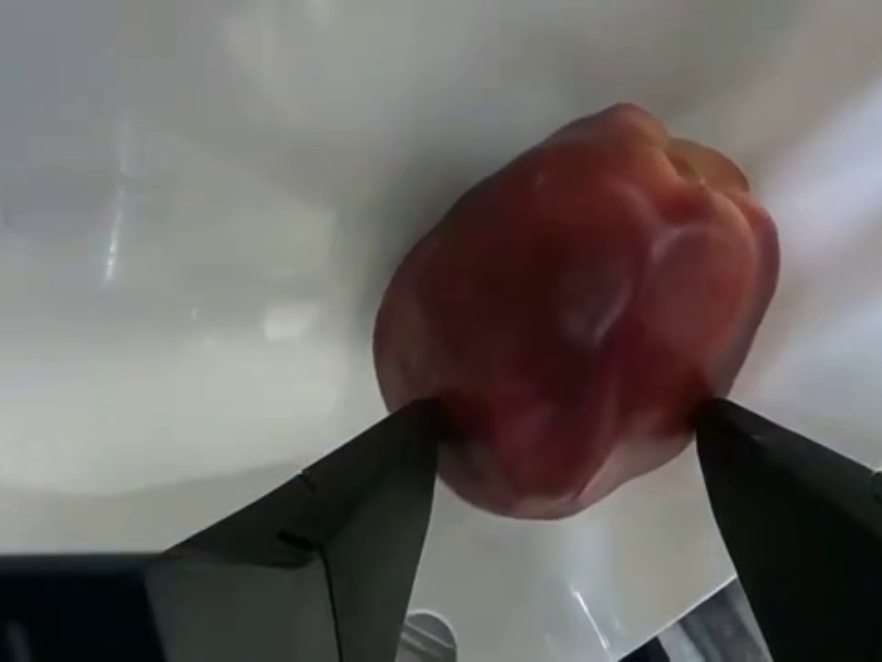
1. If the camera stays put, does the dark-red fruit @ <574, 315> need to go right or left to end up horizontally centred?
left
2. Taking the white tray @ <160, 239> as the fixed target, in which direction, right or left, must the dark-red fruit @ <574, 315> travel within the frame?
left
